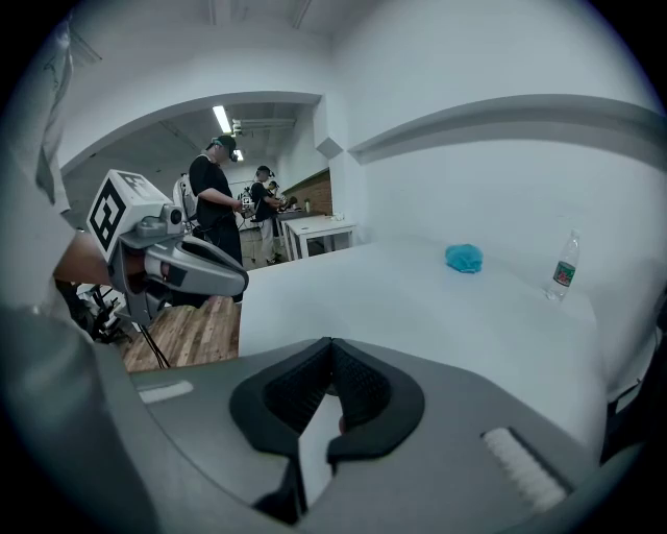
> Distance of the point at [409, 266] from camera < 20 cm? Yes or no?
No.
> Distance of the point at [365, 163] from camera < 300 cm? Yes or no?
Yes.
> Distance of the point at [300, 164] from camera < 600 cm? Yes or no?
Yes.
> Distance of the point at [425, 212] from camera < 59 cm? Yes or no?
No.
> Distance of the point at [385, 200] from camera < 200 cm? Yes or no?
Yes.
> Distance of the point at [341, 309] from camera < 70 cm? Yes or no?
Yes.
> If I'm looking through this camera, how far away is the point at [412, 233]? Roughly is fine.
It's roughly 110 cm from the lens.
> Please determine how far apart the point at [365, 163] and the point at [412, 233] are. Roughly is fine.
Looks like 86 cm.
